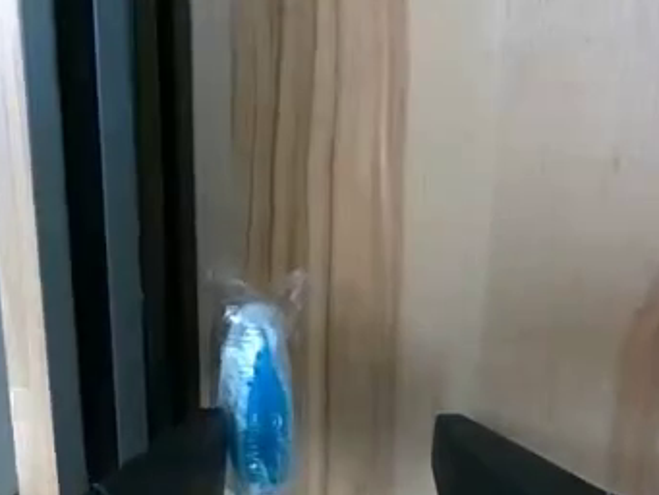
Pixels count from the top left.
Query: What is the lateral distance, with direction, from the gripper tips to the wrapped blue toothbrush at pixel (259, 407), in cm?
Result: 1.4 cm left
